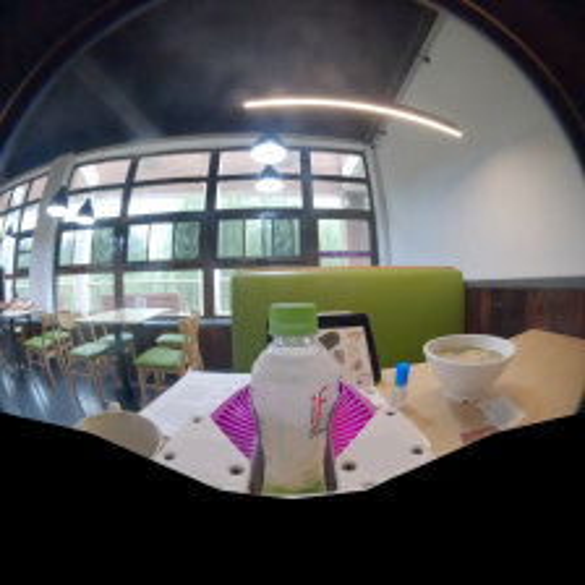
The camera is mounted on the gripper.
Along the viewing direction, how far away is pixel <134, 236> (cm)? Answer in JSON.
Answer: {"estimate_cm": 260.2}
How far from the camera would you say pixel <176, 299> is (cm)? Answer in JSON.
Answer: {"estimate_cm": 281.8}
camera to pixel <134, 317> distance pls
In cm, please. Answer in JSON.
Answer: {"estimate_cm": 155.6}
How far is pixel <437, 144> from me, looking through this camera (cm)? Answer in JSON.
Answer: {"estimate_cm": 134.2}
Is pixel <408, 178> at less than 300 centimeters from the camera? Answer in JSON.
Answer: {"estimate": true}
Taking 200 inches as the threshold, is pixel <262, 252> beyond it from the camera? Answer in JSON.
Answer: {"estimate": false}
